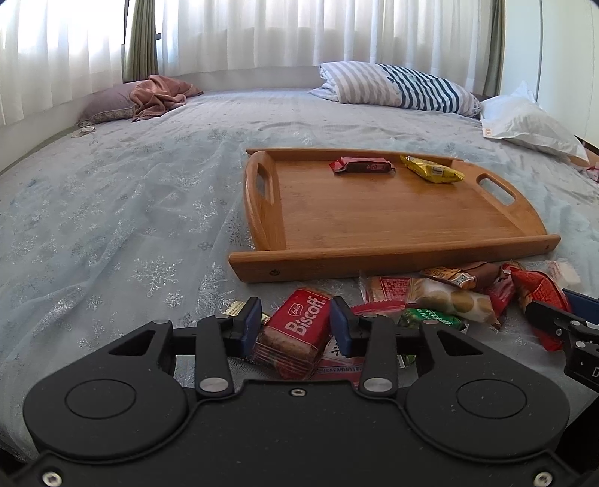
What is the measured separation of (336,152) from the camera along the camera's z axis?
39.9 centimetres

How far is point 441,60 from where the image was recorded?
1.385 m

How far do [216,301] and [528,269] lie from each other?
293mm

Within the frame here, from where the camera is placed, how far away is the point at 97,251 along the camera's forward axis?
8.29 inches

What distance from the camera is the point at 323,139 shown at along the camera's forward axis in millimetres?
529

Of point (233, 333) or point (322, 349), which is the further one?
point (322, 349)

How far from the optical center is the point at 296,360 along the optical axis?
0.414ft

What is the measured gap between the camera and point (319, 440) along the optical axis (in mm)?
44

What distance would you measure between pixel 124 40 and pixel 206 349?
5.809 ft

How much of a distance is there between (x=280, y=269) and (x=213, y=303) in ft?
0.172

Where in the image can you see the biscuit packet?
(300,330)

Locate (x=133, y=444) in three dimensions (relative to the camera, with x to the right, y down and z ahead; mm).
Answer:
(-32, 40, 35)

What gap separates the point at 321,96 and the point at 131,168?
105.6 centimetres

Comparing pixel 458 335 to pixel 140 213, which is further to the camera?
pixel 140 213

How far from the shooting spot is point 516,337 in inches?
5.87

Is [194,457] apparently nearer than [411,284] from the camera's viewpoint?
Yes

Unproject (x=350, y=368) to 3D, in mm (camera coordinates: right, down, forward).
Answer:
(25, 63, 121)

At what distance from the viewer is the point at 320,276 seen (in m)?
0.202
